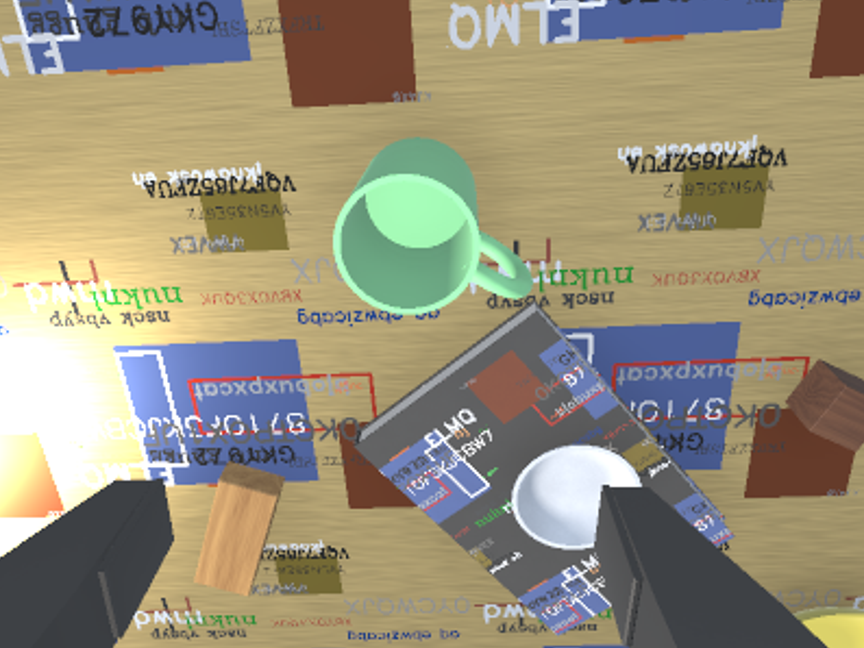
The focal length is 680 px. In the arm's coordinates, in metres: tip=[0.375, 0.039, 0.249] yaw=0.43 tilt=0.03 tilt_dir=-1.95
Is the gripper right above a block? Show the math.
Block: at (238, 527)
Where the gripper would land: (436, 177)
Gap right in the picture ~ -0.131 m
Gap up in the picture ~ -0.237 m
Picture right, in the arm's axes = (cos(yaw), sin(yaw)) = (cos(0.43), sin(0.43)) = (0.909, 0.417)
Picture up, in the arm's axes = (-sin(yaw), cos(yaw)) = (-0.417, 0.909)
Move = gap right * picture right + gap up * picture up = -0.131 * (0.909, 0.417) + (-0.237) * (-0.417, 0.909) = (-0.020, -0.270) m
Goal = tip + move = (0.375, 0.039) + (-0.020, -0.270) = (0.355, -0.231) m
Length of the move = sqrt((-0.020)**2 + (-0.270)**2) = 0.271 m
Lined up (within 0.02 m)? 0.271 >= 0.02, so no
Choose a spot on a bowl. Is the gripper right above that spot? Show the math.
Bowl: at (566, 494)
Where the gripper would land: (436, 177)
Gap right in the picture ~ 0.089 m
Gap up in the picture ~ -0.200 m
Picture right, in the arm's axes = (cos(yaw), sin(yaw)) = (cos(0.43), sin(0.43)) = (0.909, 0.417)
Picture up, in the arm's axes = (-sin(yaw), cos(yaw)) = (-0.417, 0.909)
Move = gap right * picture right + gap up * picture up = 0.089 * (0.909, 0.417) + (-0.200) * (-0.417, 0.909) = (0.164, -0.145) m
Goal = tip + move = (0.375, 0.039) + (0.164, -0.145) = (0.539, -0.106) m
Length of the move = sqrt(0.164**2 + (-0.145)**2) = 0.219 m
Lined up (within 0.02 m)? 0.219 >= 0.02, so no
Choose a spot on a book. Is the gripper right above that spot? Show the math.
Book: at (495, 433)
Where the gripper would land: (436, 177)
Gap right in the picture ~ 0.040 m
Gap up in the picture ~ -0.158 m
Picture right, in the arm's axes = (cos(yaw), sin(yaw)) = (cos(0.43), sin(0.43)) = (0.909, 0.417)
Picture up, in the arm's axes = (-sin(yaw), cos(yaw)) = (-0.417, 0.909)
Move = gap right * picture right + gap up * picture up = 0.040 * (0.909, 0.417) + (-0.158) * (-0.417, 0.909) = (0.102, -0.127) m
Goal = tip + move = (0.375, 0.039) + (0.102, -0.127) = (0.477, -0.088) m
Length of the move = sqrt(0.102**2 + (-0.127)**2) = 0.163 m
Lined up (within 0.02 m)? 0.163 >= 0.02, so no
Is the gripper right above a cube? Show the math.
Cube: at (838, 405)
Where the gripper would land: (436, 177)
Gap right in the picture ~ 0.236 m
Gap up in the picture ~ -0.120 m
Picture right, in the arm's axes = (cos(yaw), sin(yaw)) = (cos(0.43), sin(0.43)) = (0.909, 0.417)
Picture up, in the arm's axes = (-sin(yaw), cos(yaw)) = (-0.417, 0.909)
Move = gap right * picture right + gap up * picture up = 0.236 * (0.909, 0.417) + (-0.120) * (-0.417, 0.909) = (0.265, -0.011) m
Goal = tip + move = (0.375, 0.039) + (0.265, -0.011) = (0.640, 0.028) m
Length of the move = sqrt(0.265**2 + (-0.011)**2) = 0.265 m
Lined up (within 0.02 m)? 0.265 >= 0.02, so no
